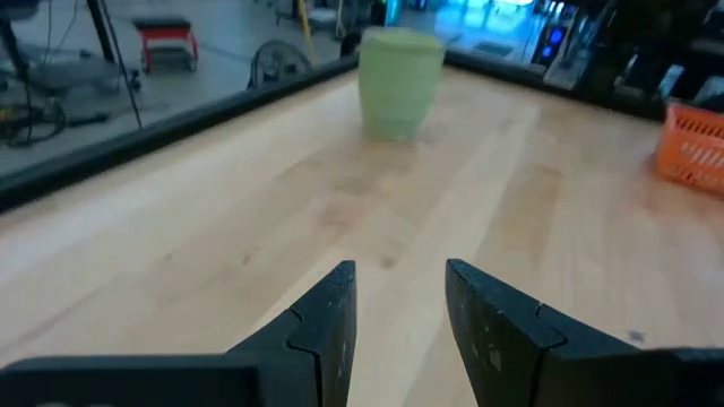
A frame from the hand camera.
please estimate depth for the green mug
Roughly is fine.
35 centimetres
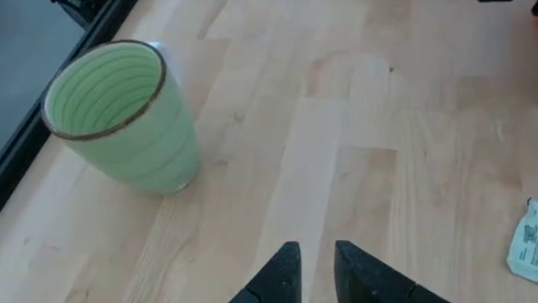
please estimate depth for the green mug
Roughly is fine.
29 centimetres
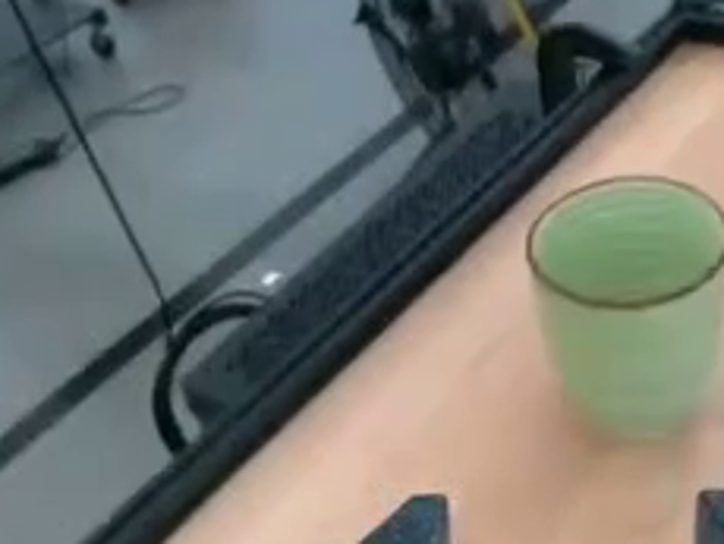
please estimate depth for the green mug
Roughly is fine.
48 centimetres
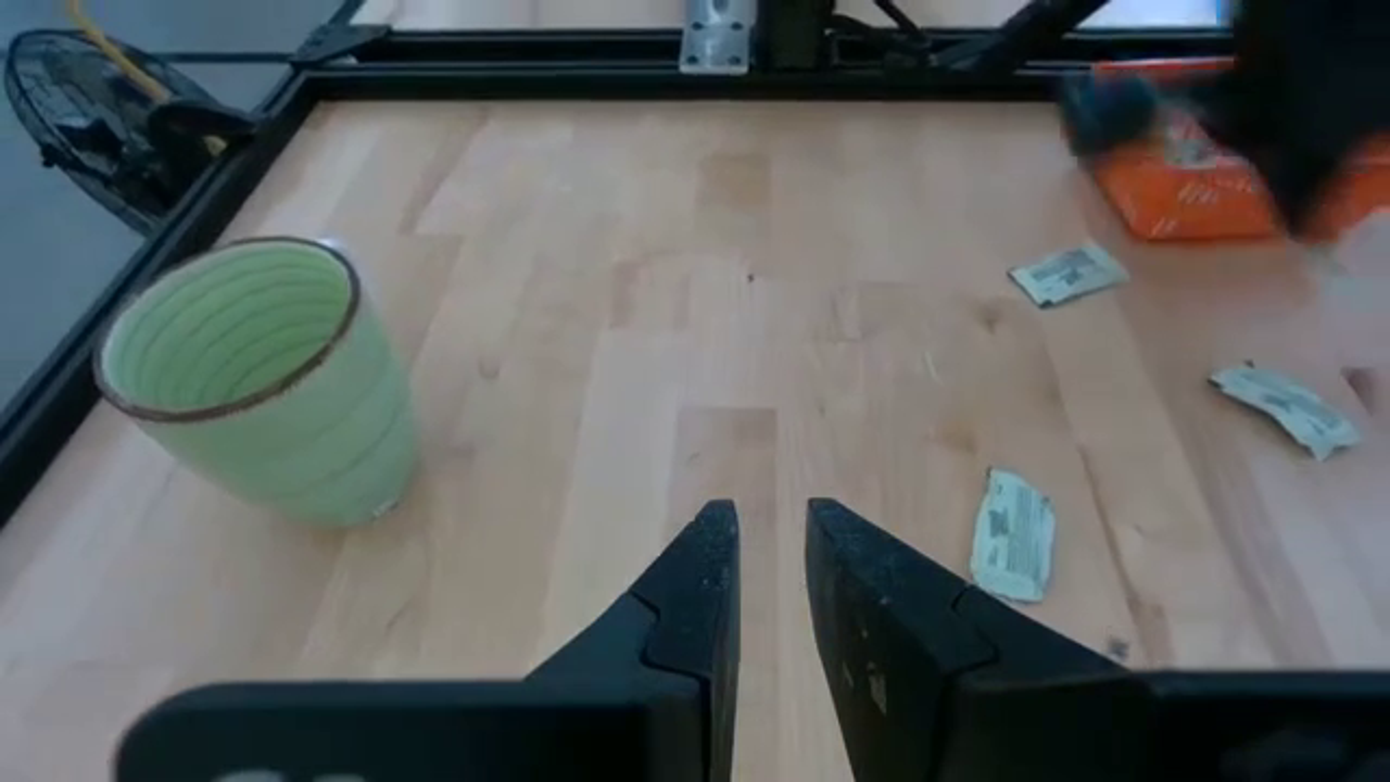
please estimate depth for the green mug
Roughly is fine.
29 centimetres
